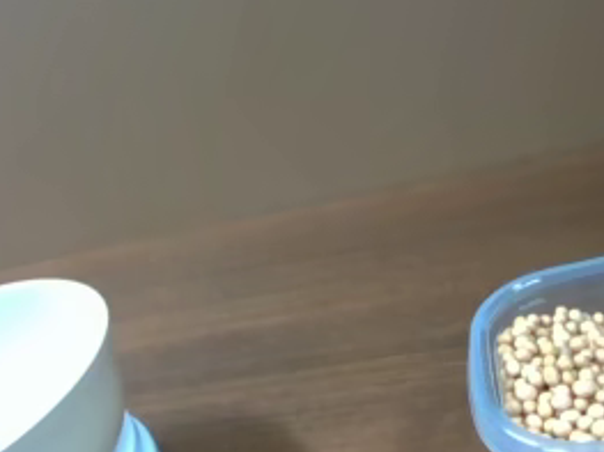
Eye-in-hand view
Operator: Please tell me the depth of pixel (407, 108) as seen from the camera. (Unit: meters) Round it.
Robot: 0.60 meters
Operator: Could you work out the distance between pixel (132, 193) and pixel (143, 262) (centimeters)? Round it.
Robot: 7 centimeters
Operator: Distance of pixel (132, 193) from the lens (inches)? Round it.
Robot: 26 inches
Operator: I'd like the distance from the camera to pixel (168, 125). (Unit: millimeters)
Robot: 632 millimeters
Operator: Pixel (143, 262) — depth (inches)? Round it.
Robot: 25 inches
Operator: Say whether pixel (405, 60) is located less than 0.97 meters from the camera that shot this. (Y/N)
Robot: Y
